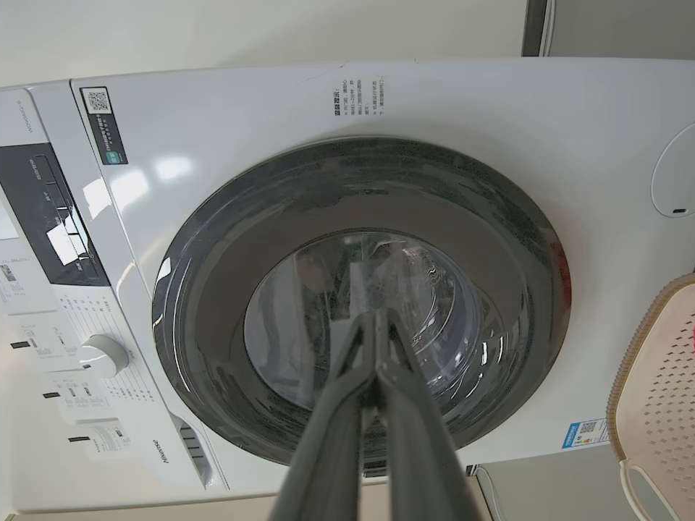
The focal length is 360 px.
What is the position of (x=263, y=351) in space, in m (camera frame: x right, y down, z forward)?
(-0.106, 0.116, 0.451)

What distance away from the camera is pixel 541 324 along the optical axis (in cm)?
40.4

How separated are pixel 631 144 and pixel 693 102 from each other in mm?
77

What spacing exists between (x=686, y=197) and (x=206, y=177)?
1.805 ft

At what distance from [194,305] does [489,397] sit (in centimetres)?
38.1

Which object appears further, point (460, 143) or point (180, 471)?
point (180, 471)

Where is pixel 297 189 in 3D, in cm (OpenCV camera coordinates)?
(-4.7, -6.6, 34.4)

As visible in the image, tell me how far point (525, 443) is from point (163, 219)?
590mm

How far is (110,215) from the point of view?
40.0 cm

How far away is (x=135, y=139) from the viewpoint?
369 millimetres

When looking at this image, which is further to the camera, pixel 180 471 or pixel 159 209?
pixel 180 471

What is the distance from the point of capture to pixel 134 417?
20.99 inches

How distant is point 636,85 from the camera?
1.138 ft

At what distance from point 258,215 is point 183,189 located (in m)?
0.10

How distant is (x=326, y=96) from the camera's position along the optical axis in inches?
13.85

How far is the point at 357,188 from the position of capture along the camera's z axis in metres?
0.35

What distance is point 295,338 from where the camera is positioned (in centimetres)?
45.1

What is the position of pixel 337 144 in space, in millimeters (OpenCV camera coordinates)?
(-8, -102, 324)

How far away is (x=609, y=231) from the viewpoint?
0.41m

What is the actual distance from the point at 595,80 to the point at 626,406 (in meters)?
0.38
